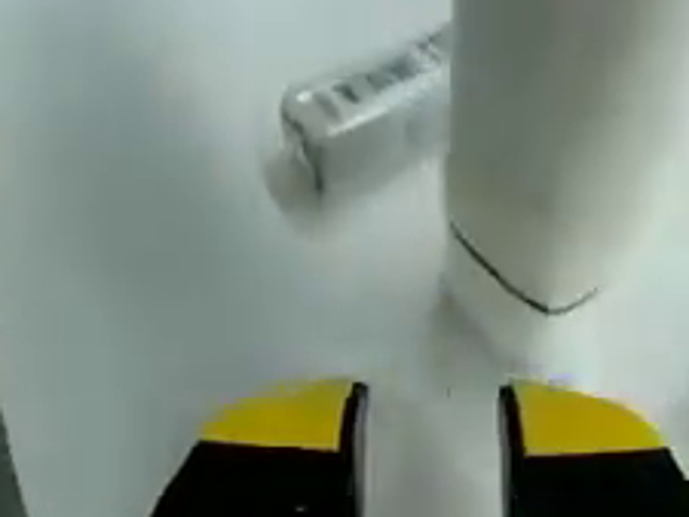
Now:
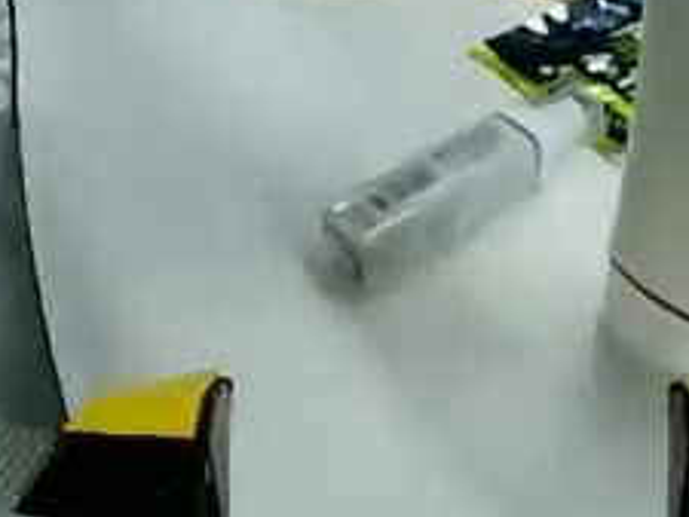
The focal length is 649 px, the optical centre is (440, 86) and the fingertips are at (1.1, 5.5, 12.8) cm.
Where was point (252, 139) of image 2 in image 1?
[221, 26]
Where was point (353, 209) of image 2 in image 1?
[317, 100]
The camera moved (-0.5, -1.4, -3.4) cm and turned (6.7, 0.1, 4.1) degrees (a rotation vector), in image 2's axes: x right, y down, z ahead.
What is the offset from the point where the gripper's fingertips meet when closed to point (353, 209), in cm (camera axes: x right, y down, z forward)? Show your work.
Match in image 1: (317, 100)
Lens distortion: small
Without the rotation = (317, 100) rotated by (-6.7, -0.1, -4.1) degrees = (319, 185)
Parallax in x = 319 − 353 = -34 px
Pixels from centre = 319 − 440 = -121 px
Depth = (focal length × move right − pixels from centre × move ahead) ÷ parallax = (649 × (-0.5) − (-121) × (-3.4)) ÷ (-34) = (-324.5 − 411.4) ÷ (-34) = -735.9 ÷ (-34) = 21.6 cm
Right of the camera = (x − centre x) × depth ÷ focal length = (353 − 440) × 21.6 ÷ 649 = -2.9 cm
Down from the camera = (y − centre y) × depth ÷ focal length = (209 − 86) × 21.6 ÷ 649 = 4.1 cm
From the fingertips = (right, down, depth) − fingertips = (-2.9, 4.1, 21.6) − (1.1, 5.5, 12.8) = (-4.0, -1.4, 8.8) cm
If I closed now, would that point be between the fingertips? no
